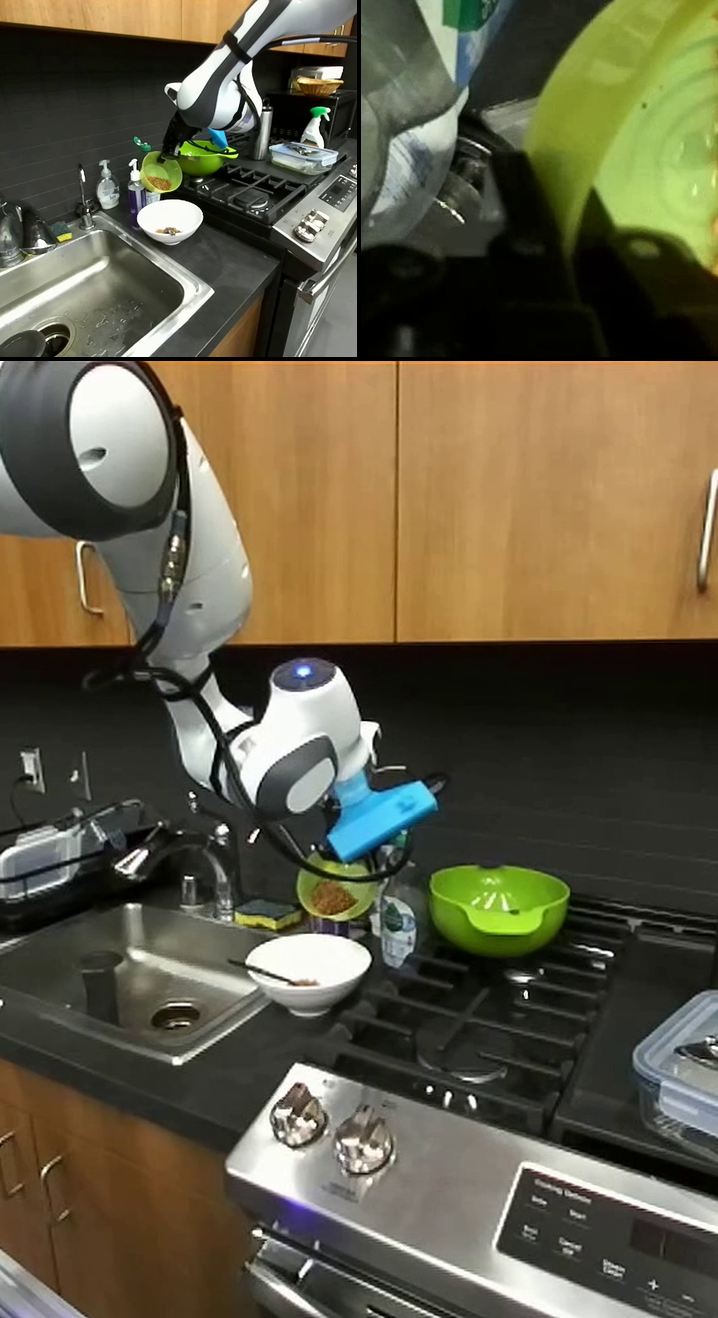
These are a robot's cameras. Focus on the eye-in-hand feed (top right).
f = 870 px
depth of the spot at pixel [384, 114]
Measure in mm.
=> 250 mm.
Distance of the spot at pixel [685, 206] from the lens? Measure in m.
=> 0.217 m.
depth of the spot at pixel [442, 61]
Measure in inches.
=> 10.6 in.
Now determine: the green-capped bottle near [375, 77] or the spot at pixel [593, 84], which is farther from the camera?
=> The green-capped bottle near [375, 77].
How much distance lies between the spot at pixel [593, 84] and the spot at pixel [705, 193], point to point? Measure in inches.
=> 2.7 in.
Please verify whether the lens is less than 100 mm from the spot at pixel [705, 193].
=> No.
